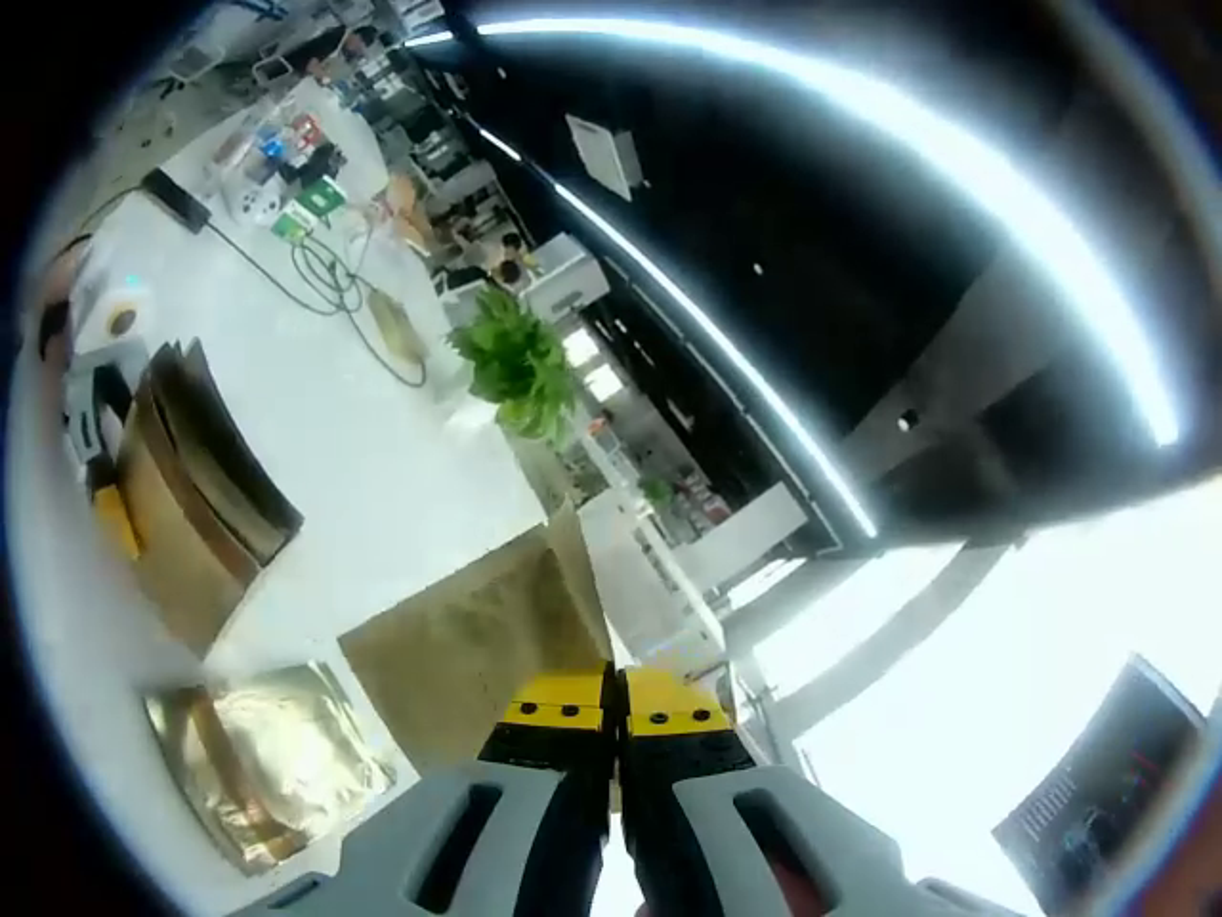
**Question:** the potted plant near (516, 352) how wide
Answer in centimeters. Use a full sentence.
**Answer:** The potted plant near (516, 352) has a width of 20.3 cm.

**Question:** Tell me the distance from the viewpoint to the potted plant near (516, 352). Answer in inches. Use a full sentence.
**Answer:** The camera sees the potted plant near (516, 352) at a depth of 30.1 in.

